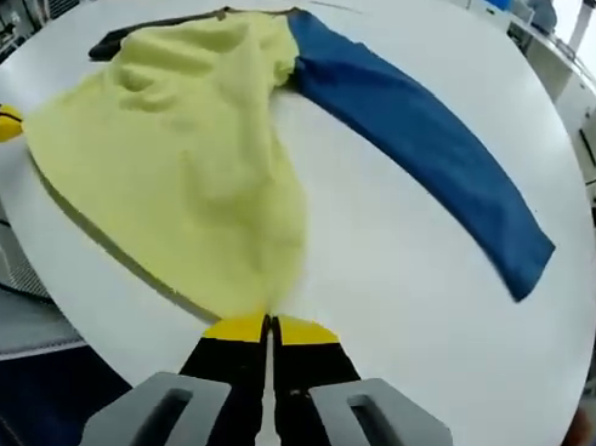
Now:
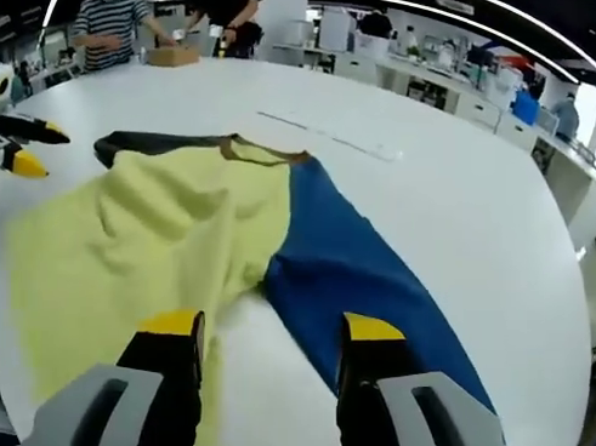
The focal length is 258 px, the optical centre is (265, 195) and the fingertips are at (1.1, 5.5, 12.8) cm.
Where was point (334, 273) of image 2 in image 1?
[349, 70]
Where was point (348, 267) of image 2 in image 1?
[359, 67]
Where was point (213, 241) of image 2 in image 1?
[246, 57]
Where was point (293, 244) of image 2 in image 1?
[309, 54]
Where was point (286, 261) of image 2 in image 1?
[308, 62]
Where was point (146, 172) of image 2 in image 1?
[163, 36]
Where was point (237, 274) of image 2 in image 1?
[273, 74]
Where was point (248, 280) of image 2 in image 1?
[280, 74]
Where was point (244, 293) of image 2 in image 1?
[278, 89]
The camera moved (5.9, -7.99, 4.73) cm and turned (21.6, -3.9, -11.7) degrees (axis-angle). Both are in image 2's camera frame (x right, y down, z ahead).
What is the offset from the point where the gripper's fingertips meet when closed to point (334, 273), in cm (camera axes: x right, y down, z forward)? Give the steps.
Same point in image 1: (349, 70)
Lens distortion: too large to triangulate
Estimated depth ~ 19.9 cm
Right of the camera ~ 5.6 cm
Down from the camera ~ 6.4 cm
Offset = (right, down, depth) - fingertips = (5.6, 6.4, 19.9) - (1.1, 5.5, 12.8) = (4.5, 0.9, 7.1) cm
Between the fingers? no
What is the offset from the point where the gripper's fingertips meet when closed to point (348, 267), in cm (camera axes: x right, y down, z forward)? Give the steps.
Same point in image 1: (359, 67)
Lens distortion: too large to triangulate
Estimated depth ~ 20.3 cm
Right of the camera ~ 7.0 cm
Down from the camera ~ 6.1 cm
Offset = (right, down, depth) - fingertips = (7.0, 6.1, 20.3) - (1.1, 5.5, 12.8) = (5.9, 0.6, 7.5) cm
Between the fingers? no
